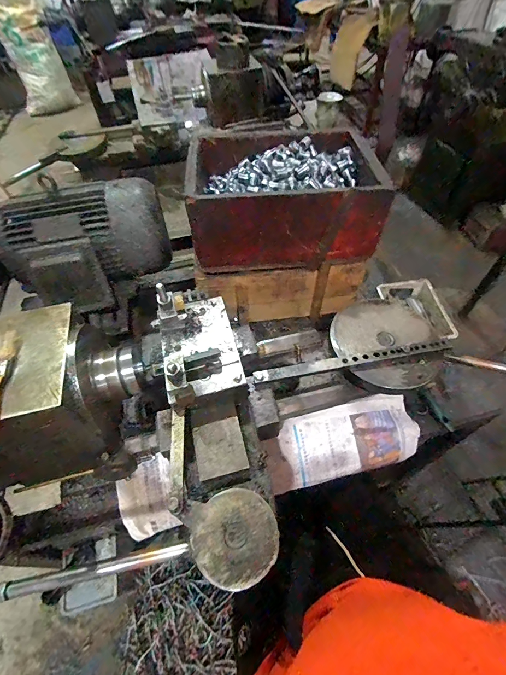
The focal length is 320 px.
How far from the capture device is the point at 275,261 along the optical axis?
642 millimetres

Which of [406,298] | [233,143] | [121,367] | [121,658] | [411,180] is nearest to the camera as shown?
[121,367]

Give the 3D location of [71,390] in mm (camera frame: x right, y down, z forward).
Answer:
(-209, 61, 375)

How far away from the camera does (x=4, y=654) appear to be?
980mm

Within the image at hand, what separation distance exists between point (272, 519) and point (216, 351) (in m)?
0.23

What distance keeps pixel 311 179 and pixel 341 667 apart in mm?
703

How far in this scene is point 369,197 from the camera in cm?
53.7

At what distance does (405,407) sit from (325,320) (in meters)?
0.27

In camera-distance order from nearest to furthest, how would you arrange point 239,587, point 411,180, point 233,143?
point 239,587
point 233,143
point 411,180

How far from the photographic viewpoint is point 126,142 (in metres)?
1.15

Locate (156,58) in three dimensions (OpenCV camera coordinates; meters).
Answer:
(-0.657, -1.887, 2.202)

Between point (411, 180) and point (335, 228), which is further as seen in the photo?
point (411, 180)

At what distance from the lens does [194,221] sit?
1.828 feet

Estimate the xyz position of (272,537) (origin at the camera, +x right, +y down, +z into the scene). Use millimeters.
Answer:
(23, 233, 378)

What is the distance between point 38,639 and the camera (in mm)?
1017

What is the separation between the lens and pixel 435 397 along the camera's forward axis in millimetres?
651

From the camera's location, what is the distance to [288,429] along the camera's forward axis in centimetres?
59.3

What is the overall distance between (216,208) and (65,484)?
553 millimetres

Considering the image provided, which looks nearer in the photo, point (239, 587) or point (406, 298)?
point (239, 587)

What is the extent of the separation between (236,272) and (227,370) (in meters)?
0.24

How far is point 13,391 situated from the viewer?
1.203ft

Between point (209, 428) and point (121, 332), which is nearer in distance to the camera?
point (209, 428)

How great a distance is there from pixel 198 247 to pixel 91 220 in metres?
0.20
